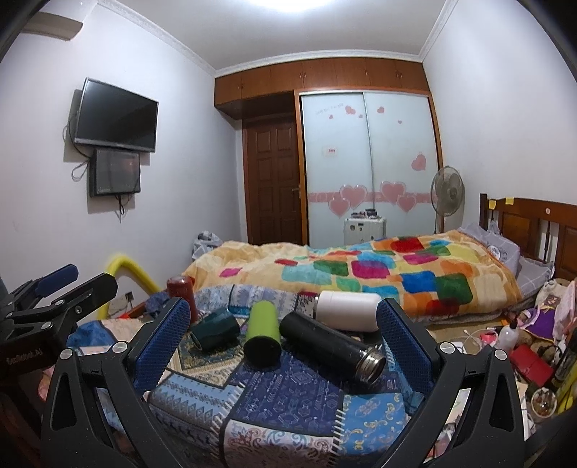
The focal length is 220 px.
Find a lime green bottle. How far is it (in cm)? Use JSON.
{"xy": [264, 335], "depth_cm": 34.4}
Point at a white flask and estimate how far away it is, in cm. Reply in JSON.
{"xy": [348, 310], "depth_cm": 41.3}
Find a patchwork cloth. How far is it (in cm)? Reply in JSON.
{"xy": [289, 407], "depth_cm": 24.6}
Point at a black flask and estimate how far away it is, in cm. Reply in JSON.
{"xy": [330, 346], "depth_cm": 31.4}
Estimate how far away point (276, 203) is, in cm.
303.8
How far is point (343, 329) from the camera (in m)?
0.42
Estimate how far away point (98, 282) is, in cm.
10.5
